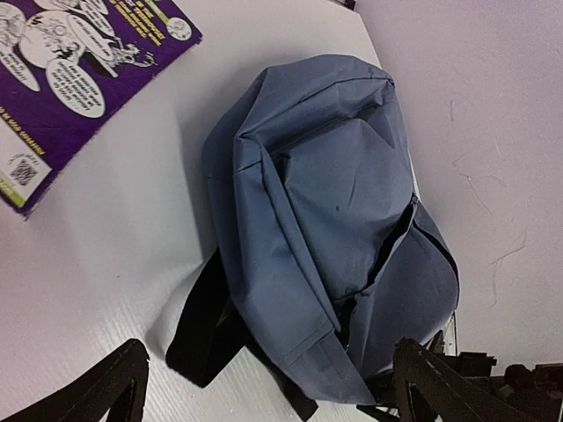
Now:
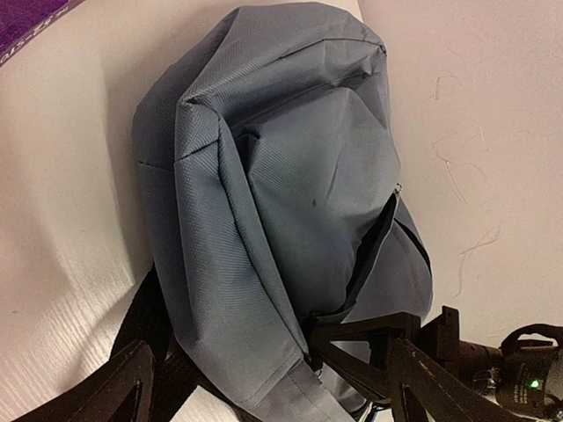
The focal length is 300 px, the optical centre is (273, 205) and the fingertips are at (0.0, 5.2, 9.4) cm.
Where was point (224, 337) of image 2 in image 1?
[268, 304]
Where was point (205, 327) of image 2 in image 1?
[253, 296]
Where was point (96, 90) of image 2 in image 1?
[172, 130]
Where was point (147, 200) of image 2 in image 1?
[212, 202]
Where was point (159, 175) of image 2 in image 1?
[220, 185]
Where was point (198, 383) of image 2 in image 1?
[245, 342]
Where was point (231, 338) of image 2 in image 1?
[273, 305]
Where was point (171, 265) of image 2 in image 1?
[231, 247]
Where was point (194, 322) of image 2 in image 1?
[246, 291]
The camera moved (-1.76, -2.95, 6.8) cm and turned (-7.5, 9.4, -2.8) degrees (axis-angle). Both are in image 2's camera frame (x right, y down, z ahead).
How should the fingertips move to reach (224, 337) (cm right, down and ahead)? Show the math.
Same point in image 1: (268, 304)
Lens distortion: too large to triangulate
Depth by eye ≈ 14.0 cm
Right of the camera ≈ -2.5 cm
Down from the camera ≈ 6.6 cm
Offset = (right, down, depth) - fingertips = (-2.5, 6.6, 14.0) - (0.0, 5.2, 9.4) = (-2.5, 1.4, 4.6) cm
Between the fingers? no
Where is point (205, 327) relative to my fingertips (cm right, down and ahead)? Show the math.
Same point in image 1: (253, 296)
Lens distortion: too large to triangulate
Depth by eye ≈ 13.0 cm
Right of the camera ≈ -3.2 cm
Down from the camera ≈ 5.7 cm
Offset = (right, down, depth) - fingertips = (-3.2, 5.7, 13.0) - (0.0, 5.2, 9.4) = (-3.2, 0.5, 3.6) cm
Between the fingers? no
